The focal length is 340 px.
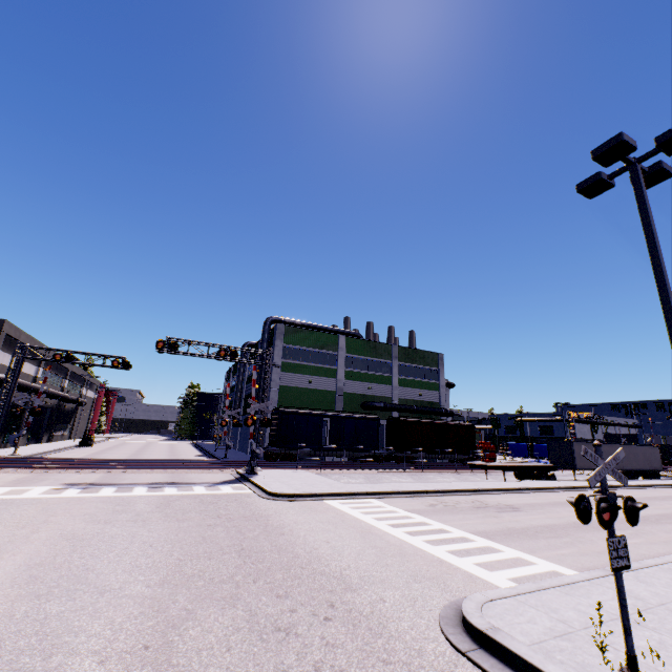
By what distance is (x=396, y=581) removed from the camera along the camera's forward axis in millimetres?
7727

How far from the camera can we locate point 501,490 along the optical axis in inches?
879

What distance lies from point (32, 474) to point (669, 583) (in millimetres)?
28977

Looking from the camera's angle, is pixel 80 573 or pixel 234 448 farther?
pixel 234 448

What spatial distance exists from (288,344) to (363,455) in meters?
14.7

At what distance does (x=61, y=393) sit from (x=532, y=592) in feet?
170

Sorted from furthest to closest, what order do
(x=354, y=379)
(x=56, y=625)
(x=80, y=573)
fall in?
1. (x=354, y=379)
2. (x=80, y=573)
3. (x=56, y=625)

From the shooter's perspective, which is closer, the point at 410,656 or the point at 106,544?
the point at 410,656

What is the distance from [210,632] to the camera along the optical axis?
5426 mm

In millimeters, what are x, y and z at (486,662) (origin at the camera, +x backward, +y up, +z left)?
(-4930, -4783, -2211)

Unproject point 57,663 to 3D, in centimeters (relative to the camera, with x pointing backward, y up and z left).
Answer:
(-457, -445, 379)

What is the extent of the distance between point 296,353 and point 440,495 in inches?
929

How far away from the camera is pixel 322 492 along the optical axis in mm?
17203

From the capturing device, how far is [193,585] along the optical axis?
276 inches

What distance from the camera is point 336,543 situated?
33.5ft

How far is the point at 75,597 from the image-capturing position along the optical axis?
628 centimetres

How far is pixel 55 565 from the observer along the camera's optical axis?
7.65 m

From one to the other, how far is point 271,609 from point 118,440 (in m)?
74.8

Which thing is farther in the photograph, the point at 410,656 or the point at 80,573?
the point at 80,573

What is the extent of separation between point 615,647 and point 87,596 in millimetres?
9033

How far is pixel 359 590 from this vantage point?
7164mm

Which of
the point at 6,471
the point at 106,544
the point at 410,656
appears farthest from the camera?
the point at 6,471

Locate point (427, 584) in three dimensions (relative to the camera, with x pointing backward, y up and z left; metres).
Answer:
(-7.64, -5.65, -2.09)
